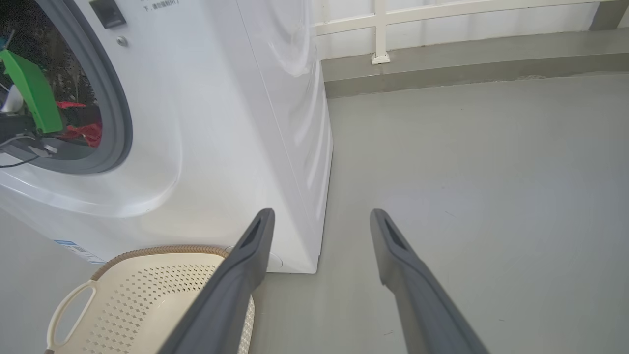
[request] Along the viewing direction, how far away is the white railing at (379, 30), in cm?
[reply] 81.0
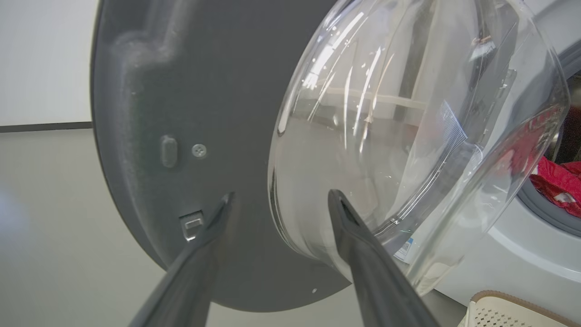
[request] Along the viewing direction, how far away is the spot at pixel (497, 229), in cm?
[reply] 38.1
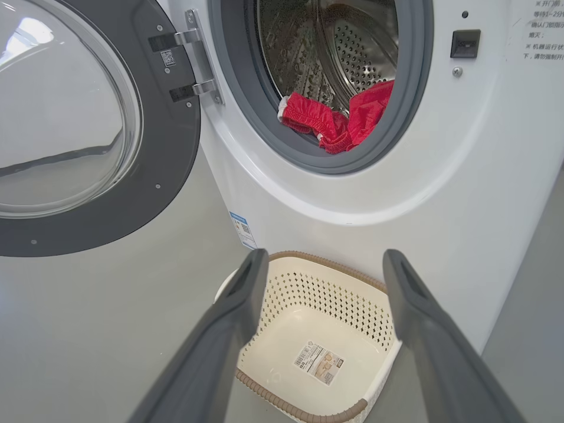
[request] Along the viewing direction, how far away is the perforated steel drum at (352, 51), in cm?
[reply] 57.0
